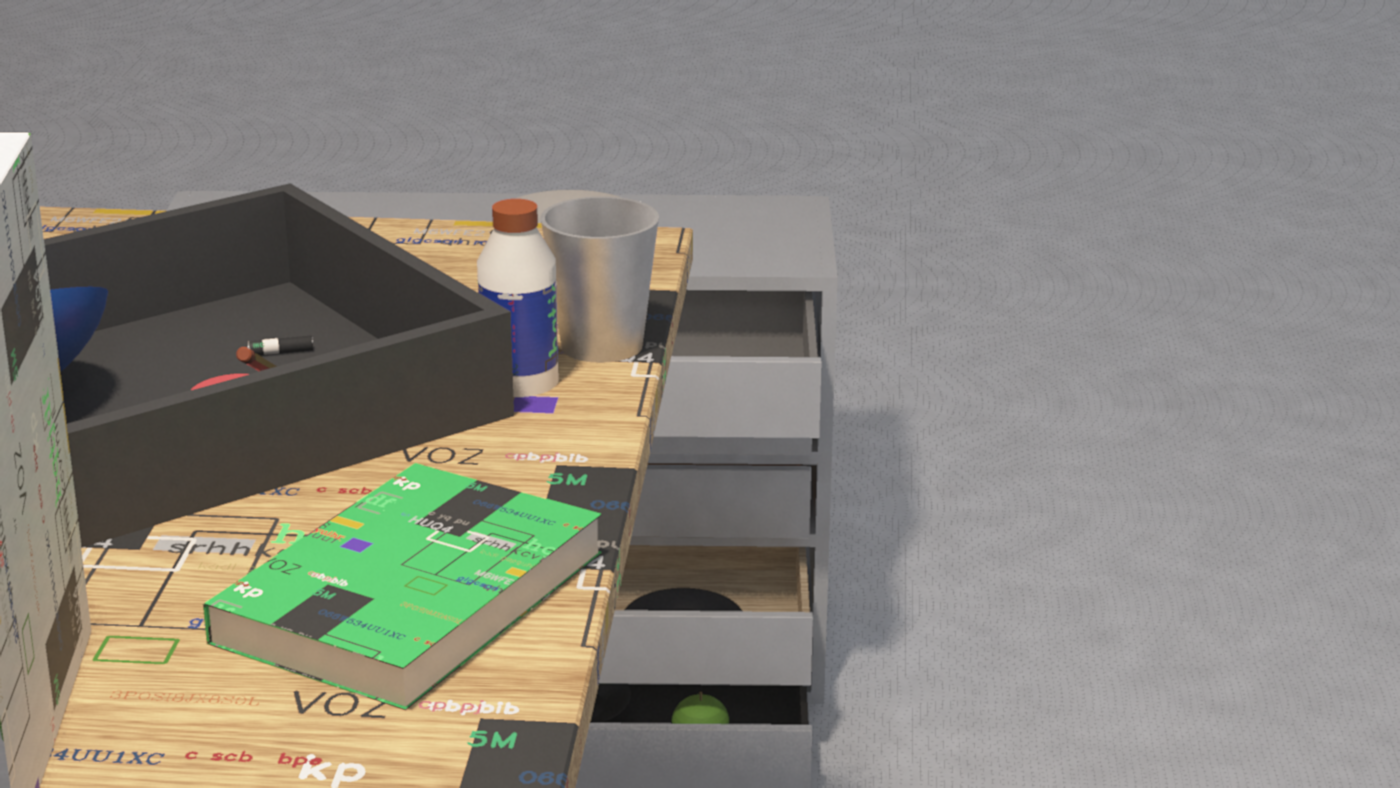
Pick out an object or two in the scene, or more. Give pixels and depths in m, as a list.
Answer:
- bottle [523, 292]: 1.543 m
- pencil [253, 359]: 1.465 m

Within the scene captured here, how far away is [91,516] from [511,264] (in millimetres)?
323

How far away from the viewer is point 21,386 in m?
1.140

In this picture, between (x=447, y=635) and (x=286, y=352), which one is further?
(x=286, y=352)

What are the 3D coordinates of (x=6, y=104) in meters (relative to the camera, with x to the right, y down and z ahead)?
(-1.432, -0.598, 4.851)

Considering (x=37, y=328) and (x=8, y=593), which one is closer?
(x=8, y=593)

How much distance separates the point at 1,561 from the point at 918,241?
3.179m

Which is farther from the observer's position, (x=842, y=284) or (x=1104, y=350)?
(x=842, y=284)

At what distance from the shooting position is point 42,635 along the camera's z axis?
3.851ft

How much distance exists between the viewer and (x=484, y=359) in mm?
1516

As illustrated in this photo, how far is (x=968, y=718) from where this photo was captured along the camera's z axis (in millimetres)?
2772

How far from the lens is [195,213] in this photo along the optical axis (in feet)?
5.509

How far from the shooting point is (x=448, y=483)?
4.599ft

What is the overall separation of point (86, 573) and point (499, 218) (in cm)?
36.0

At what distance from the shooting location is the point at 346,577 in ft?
4.260

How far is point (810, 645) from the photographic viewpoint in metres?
2.584

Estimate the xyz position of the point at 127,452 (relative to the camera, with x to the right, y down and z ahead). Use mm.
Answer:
(-336, 34, 1379)

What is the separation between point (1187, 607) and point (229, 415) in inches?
73.03
